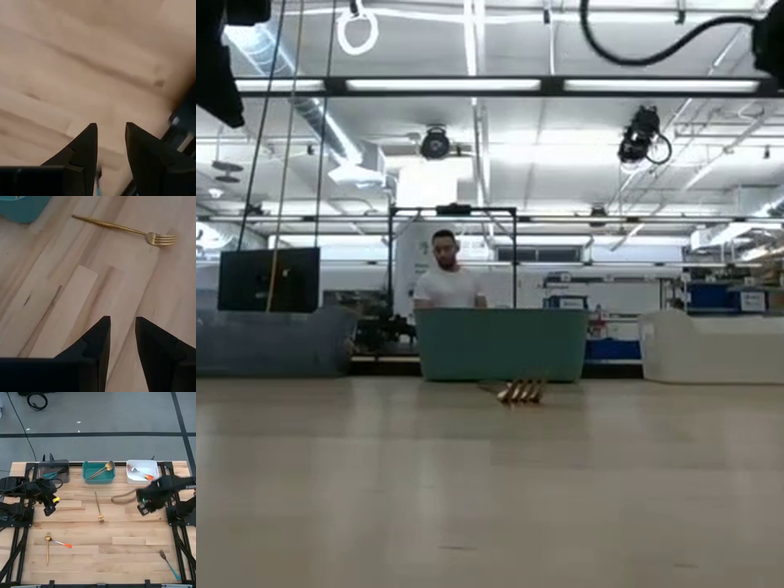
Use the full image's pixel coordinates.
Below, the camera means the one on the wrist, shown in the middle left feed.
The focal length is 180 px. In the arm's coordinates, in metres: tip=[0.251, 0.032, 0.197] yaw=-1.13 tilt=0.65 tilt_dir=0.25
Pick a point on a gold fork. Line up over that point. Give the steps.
Gold fork: at (124, 228)
Spot straight below the gripper: (100, 340)
Error right in the picture ≈ 0.046 m
Error up in the picture ≈ 0.220 m
Picture right, in the arm's axes = (cos(yaw), sin(yaw)) = (cos(-1.13), sin(-1.13)) = (0.427, -0.904)
Picture up, in the arm's axes = (-sin(yaw), cos(yaw)) = (0.904, 0.427)
Move = error right × picture right + error up × picture up = 0.046 × (0.427, -0.904) + 0.220 × (0.904, 0.427) = (0.219, 0.052) m
New position = tip + move = (0.251, 0.032) + (0.219, 0.052) = (0.470, 0.084) m
Length of the move = √(0.219² + 0.052²) = 0.225 m
Lined up before the move (within 0.02 m)? 0.225 ≥ 0.02, so no
